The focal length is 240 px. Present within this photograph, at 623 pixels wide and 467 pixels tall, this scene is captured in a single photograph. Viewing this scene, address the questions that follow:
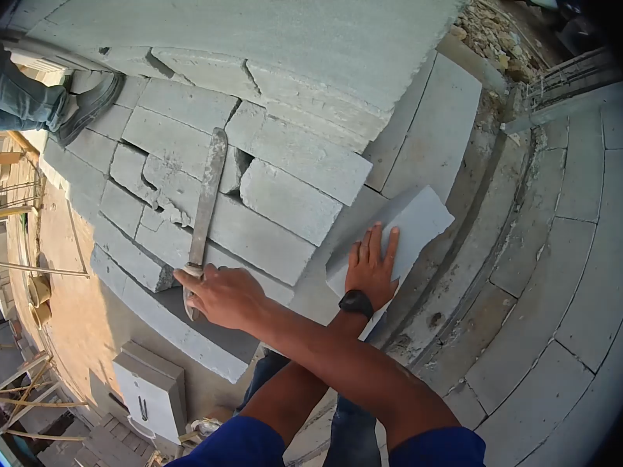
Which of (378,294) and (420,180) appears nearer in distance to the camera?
(378,294)

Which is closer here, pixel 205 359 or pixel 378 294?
pixel 378 294

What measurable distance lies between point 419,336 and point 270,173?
2.716 feet

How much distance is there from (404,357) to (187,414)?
4.372ft

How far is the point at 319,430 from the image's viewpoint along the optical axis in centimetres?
92.6

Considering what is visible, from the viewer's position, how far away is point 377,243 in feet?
1.484

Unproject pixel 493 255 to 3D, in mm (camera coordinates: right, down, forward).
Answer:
(704, 81, 722)

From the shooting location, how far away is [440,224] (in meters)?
0.458

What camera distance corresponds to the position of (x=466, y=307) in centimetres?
74.2

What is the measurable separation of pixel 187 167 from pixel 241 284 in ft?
1.015

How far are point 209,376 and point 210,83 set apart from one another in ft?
4.016

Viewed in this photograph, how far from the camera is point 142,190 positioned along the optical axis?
46.9cm

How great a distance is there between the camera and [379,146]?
630 mm

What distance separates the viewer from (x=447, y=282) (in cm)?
79.1

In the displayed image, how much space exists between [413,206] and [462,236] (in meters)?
0.499

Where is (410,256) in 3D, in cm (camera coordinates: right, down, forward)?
(20.6, 4.7, 46.4)

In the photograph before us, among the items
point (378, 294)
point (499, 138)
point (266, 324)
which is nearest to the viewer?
point (266, 324)

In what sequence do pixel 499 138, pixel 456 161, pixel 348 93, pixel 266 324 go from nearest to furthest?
1. pixel 348 93
2. pixel 266 324
3. pixel 456 161
4. pixel 499 138

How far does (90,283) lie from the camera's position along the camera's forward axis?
94.6 centimetres

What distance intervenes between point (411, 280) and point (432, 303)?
0.423 ft

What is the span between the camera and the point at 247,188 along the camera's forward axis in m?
0.466

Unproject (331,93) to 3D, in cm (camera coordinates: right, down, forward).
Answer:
(2.6, -16.6, 25.0)
